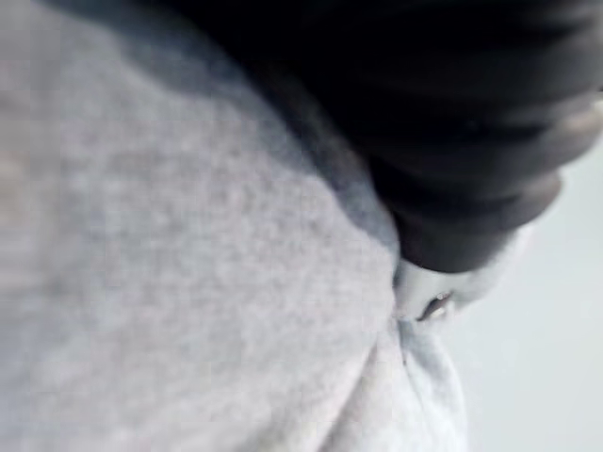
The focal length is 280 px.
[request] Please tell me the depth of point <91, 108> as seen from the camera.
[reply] 4cm
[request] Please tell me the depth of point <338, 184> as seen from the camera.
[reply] 7cm
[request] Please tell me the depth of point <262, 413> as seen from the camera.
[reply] 6cm
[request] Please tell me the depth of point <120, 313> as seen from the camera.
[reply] 7cm
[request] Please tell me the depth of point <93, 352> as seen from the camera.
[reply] 6cm
